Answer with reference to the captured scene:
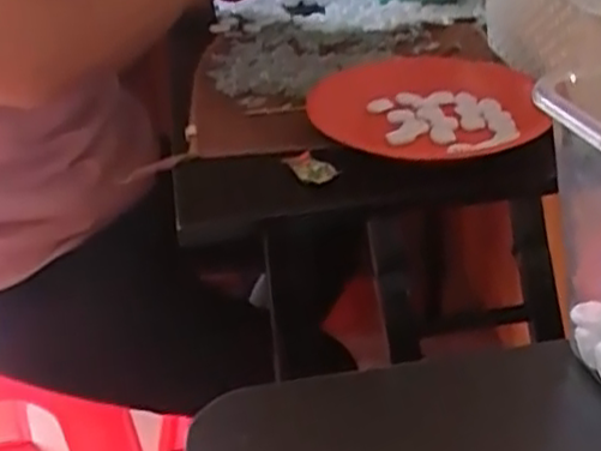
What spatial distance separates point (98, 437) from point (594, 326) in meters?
0.761

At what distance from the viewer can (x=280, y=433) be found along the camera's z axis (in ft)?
1.257

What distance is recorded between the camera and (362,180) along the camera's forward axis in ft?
1.893

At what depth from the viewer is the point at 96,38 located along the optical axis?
73.9 centimetres

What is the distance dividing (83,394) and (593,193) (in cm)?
66.3

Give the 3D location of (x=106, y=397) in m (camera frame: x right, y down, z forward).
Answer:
(-0.201, 0.179, 0.905)

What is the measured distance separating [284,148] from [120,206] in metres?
0.251

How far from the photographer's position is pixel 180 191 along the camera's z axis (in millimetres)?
644

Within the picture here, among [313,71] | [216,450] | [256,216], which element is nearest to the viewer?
[216,450]

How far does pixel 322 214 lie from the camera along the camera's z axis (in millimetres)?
567

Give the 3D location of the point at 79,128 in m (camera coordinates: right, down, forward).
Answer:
(-0.231, -0.103, 0.901)

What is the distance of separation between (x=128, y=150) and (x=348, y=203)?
1.675 feet

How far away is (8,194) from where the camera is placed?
81.5cm

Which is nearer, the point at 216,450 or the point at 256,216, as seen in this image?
the point at 216,450

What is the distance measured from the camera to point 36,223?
83.0 centimetres

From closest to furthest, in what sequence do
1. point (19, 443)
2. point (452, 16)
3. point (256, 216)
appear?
point (256, 216)
point (452, 16)
point (19, 443)

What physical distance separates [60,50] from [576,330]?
517mm

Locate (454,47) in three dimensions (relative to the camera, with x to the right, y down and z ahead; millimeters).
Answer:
(163, -189, 857)

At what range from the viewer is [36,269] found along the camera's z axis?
33.57 inches

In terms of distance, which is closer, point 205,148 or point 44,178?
point 205,148

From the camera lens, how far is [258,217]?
0.561 m

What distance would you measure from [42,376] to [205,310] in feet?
0.611

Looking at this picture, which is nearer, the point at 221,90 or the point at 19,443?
the point at 221,90
